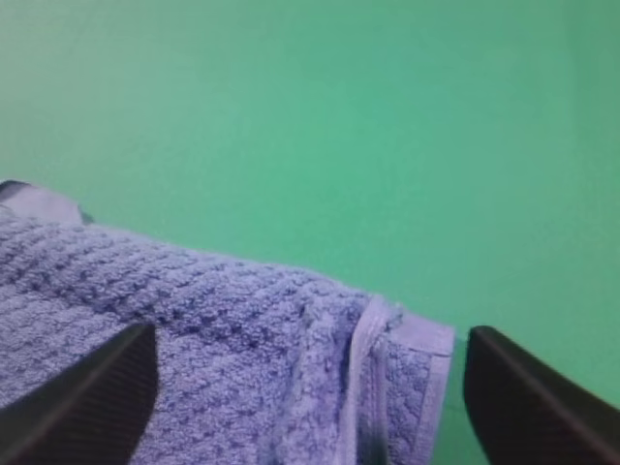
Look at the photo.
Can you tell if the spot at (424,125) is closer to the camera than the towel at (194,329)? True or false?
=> False.
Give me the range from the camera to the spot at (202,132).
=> About 33.9 cm.
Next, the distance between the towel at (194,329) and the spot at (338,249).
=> About 8.9 cm.
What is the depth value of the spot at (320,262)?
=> About 30.1 cm.
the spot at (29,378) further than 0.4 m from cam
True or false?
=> False.
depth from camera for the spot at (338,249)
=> About 30.4 cm.
